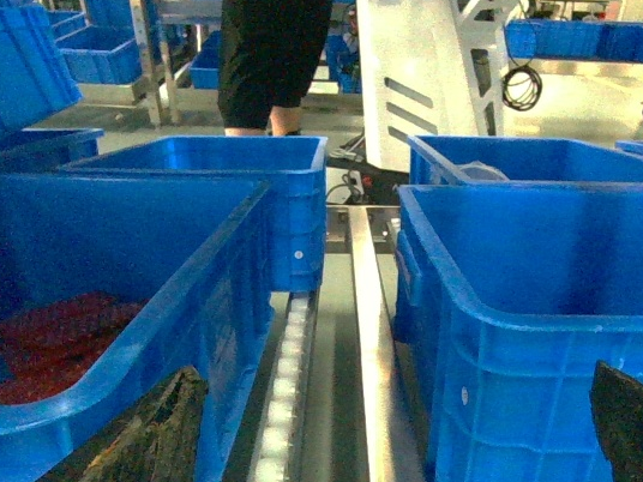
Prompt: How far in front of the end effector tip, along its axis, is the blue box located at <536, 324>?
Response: Roughly 10.5 cm ahead of the tips.

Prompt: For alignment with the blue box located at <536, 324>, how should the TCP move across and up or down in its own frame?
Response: To center the blue box located at <536, 324> on the tool axis, the gripper moves 7.3 cm right and 5.8 cm down.

